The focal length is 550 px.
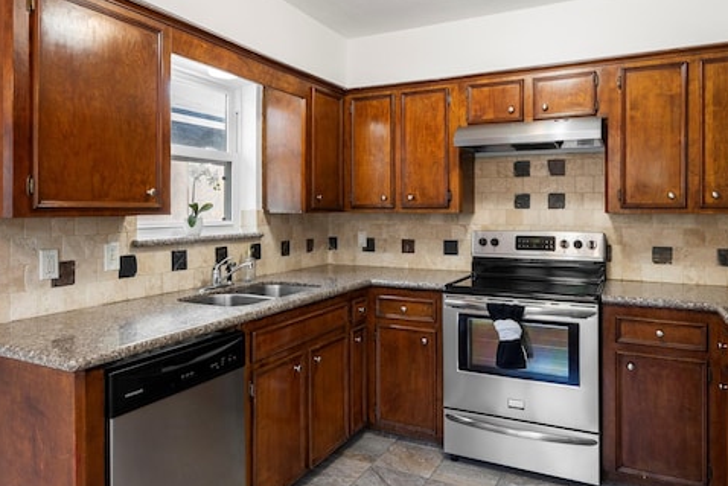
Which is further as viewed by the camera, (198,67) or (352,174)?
(352,174)

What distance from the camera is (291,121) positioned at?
10.6 ft

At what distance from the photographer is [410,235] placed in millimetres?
3770

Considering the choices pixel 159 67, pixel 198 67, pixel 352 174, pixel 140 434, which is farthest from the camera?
pixel 352 174

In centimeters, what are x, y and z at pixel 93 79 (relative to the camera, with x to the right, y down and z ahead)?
(-98, -59, 194)

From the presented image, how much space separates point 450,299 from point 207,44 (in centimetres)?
176

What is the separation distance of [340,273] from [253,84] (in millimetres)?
1262

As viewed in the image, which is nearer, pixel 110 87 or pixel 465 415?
pixel 110 87

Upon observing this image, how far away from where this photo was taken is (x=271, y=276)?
3.38 metres

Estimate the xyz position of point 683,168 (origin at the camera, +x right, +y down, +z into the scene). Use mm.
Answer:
(1613, -379, 2763)

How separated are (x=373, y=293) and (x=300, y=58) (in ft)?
4.74

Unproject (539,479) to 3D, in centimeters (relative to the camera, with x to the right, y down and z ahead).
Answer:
(87, 117, 278)

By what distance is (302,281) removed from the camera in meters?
3.13

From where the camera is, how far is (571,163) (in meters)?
3.26

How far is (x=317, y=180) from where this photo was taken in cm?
335

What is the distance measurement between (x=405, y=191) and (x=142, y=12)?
72.4 inches

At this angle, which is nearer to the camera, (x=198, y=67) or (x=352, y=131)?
(x=198, y=67)

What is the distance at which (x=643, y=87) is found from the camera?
2828mm

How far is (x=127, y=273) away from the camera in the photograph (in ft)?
8.11

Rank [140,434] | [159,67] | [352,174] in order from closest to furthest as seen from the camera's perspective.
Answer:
[140,434]
[159,67]
[352,174]

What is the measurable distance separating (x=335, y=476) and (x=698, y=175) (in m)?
2.35

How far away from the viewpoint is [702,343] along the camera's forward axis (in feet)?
8.14

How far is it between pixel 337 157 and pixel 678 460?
2.45 metres
